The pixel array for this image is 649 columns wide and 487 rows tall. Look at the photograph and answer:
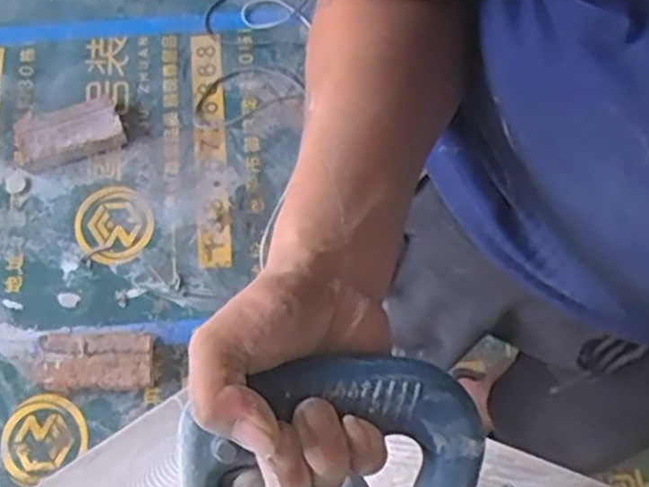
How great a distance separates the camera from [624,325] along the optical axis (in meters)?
0.49

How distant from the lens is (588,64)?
349 millimetres

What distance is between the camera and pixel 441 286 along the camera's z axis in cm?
62.8

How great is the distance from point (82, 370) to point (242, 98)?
26.41 inches

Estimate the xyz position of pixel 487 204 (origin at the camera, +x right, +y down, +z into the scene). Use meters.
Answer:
(0.108, -0.027, 0.508)

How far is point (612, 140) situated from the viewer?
35.5 centimetres

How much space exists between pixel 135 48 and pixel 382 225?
133.1 centimetres

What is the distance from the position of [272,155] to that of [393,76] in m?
1.08

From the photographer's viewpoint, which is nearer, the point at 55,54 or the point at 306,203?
the point at 306,203

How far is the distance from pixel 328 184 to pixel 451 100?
114mm

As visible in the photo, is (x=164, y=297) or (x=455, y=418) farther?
(x=164, y=297)

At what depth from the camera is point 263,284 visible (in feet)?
1.07

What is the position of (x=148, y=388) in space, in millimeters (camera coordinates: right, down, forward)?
(-324, 268, 1262)

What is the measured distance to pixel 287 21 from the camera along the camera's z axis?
5.222 feet

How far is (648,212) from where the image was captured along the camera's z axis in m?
0.36

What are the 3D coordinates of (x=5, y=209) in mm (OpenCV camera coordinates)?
(-653, -69, 1360)

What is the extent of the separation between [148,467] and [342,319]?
69.0cm

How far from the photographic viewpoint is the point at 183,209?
4.615ft

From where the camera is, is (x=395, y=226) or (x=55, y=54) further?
(x=55, y=54)

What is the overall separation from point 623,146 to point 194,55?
4.371 ft

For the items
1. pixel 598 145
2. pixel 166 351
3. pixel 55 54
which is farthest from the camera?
pixel 55 54

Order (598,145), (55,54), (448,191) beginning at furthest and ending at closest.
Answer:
1. (55,54)
2. (448,191)
3. (598,145)

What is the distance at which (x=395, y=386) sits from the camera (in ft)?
1.06
